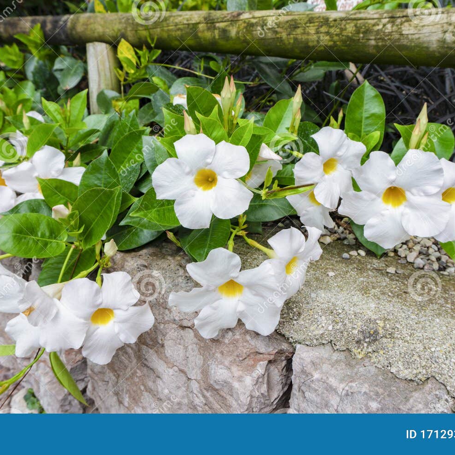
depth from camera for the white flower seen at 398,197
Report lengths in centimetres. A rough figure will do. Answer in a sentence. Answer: In this image, the depth of the white flower seen at 398,197 is roughly 40 cm.
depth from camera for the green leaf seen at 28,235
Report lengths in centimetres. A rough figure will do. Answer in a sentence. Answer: In this image, the depth of the green leaf seen at 28,235 is roughly 42 cm.
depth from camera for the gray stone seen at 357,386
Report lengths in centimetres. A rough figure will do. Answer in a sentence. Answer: In this image, the depth of the gray stone seen at 357,386 is roughly 39 cm.
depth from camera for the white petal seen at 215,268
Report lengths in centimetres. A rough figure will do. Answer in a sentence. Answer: In this image, the depth of the white petal seen at 215,268 is roughly 37 cm.
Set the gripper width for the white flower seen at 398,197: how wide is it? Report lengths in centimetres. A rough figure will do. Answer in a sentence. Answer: The estimated width of the white flower seen at 398,197 is 8 cm.
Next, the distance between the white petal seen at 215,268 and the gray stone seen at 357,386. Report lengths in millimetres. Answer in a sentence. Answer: distance from the white petal seen at 215,268 to the gray stone seen at 357,386 is roughly 151 mm
